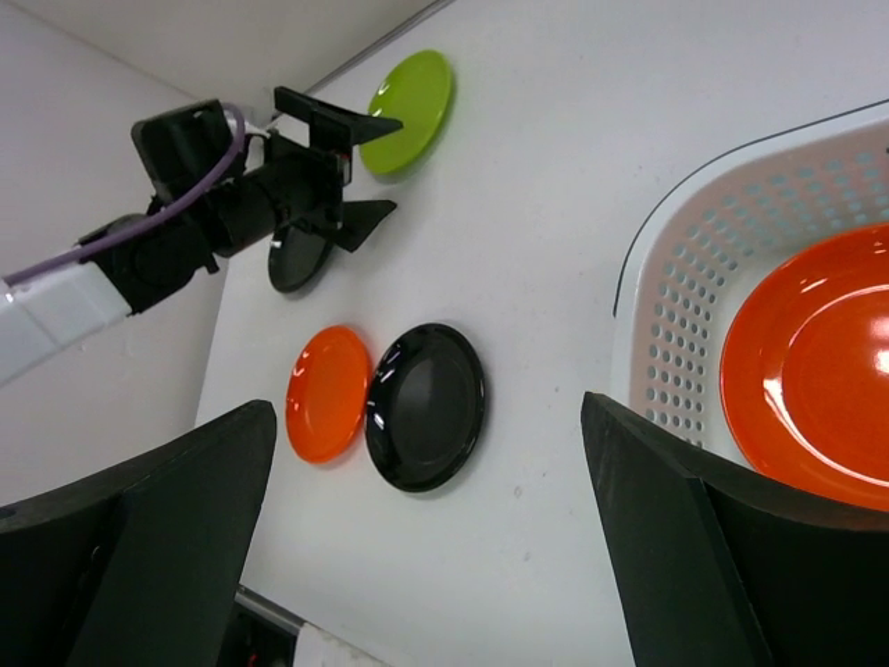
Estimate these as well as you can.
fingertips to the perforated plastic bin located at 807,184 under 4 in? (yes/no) no
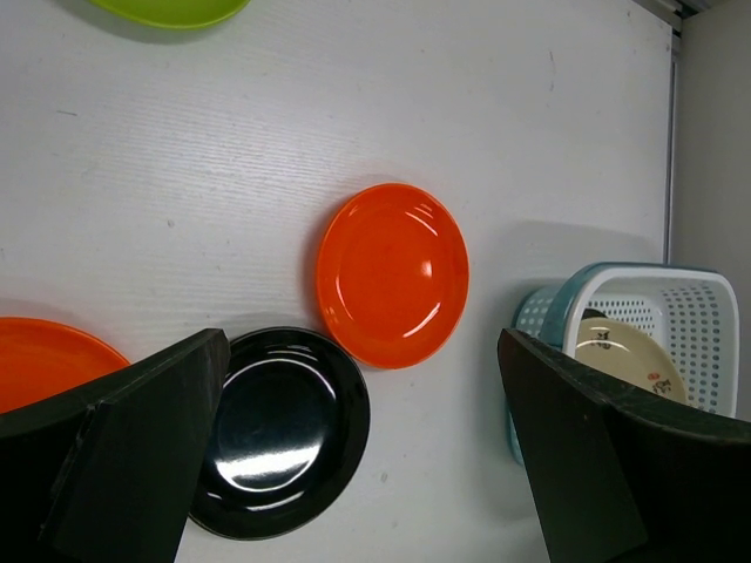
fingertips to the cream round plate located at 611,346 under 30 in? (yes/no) yes
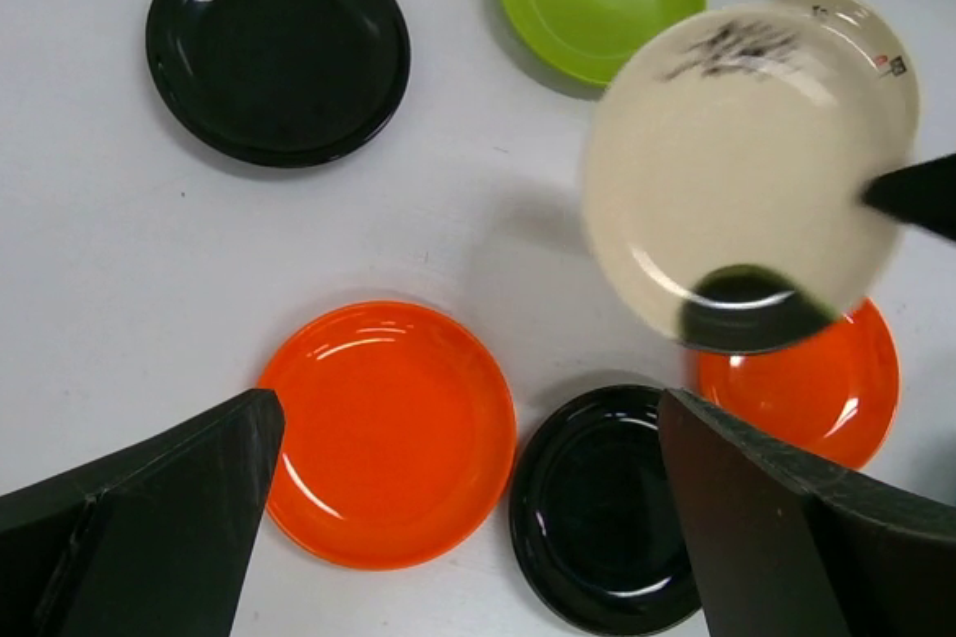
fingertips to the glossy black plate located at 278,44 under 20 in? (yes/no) yes
